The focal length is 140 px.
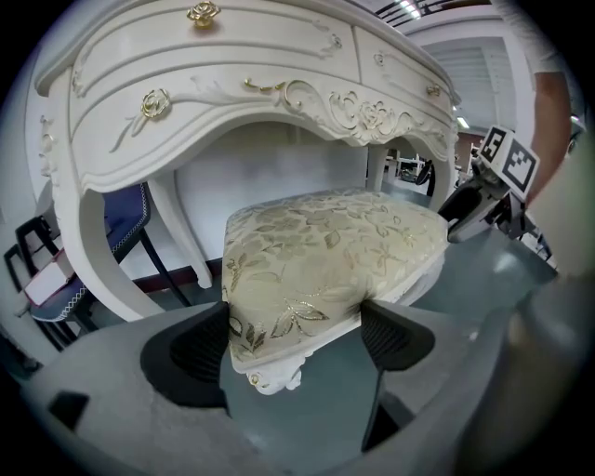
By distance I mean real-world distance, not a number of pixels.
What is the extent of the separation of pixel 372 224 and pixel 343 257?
1.91 inches

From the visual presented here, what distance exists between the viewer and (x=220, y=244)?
1.838ft

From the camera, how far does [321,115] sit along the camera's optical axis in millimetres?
129

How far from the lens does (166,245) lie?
0.450 metres

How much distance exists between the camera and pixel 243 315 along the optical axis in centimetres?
7.1

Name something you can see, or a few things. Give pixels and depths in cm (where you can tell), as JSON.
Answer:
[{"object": "table", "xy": [233, 103]}, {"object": "stool", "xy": [325, 261], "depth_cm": 9.3}]

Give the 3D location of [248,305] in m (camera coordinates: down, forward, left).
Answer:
(0.042, 0.073, 0.028)

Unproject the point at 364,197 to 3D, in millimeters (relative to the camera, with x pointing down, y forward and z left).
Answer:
(-43, 156, -80)

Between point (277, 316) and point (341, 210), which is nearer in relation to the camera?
point (277, 316)

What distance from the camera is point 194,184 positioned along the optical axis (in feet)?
1.385

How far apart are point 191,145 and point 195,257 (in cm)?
49.0

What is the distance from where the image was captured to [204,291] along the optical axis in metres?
0.525

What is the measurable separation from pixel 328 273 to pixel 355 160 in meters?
0.715

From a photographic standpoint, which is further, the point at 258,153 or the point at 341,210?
the point at 258,153

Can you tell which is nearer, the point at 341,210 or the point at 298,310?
the point at 298,310

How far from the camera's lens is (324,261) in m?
0.093

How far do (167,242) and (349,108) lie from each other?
2.272 ft

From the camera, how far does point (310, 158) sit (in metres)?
0.543
